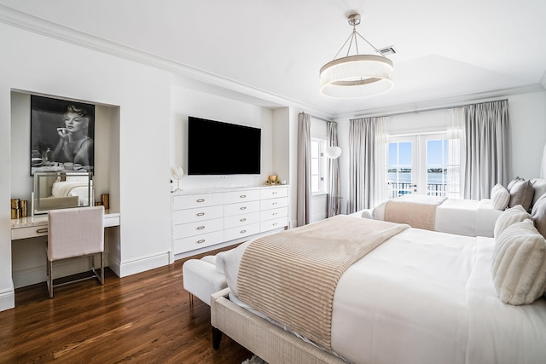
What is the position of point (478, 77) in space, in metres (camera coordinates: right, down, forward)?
(3.01, -1.54, 3.79)

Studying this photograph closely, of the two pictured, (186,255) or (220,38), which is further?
(186,255)

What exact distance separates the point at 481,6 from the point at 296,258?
260 centimetres

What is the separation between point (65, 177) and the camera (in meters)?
2.82

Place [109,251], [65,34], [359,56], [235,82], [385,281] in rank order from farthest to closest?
[235,82] → [109,251] → [65,34] → [359,56] → [385,281]

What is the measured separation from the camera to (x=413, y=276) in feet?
4.26

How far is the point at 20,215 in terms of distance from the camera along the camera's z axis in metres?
2.54

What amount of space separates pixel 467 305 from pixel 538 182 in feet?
9.45

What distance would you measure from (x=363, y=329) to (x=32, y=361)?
6.70ft

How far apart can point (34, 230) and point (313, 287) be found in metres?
2.67

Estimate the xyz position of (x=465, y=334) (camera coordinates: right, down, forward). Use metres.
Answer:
(0.72, 0.57, 0.96)

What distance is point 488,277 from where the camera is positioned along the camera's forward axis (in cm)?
127

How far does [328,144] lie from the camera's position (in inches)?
242

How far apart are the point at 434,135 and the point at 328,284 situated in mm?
5004

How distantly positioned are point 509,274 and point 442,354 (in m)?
0.44

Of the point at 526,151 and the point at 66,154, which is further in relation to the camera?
the point at 526,151

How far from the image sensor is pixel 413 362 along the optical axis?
1023 millimetres

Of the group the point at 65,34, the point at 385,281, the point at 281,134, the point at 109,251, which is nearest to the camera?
the point at 385,281

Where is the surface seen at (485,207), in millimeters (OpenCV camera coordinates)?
(2715, 328, 3307)

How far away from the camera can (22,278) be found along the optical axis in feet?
8.66

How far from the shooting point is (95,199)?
307 cm

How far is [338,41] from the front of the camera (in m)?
2.74

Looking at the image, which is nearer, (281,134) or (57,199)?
(57,199)
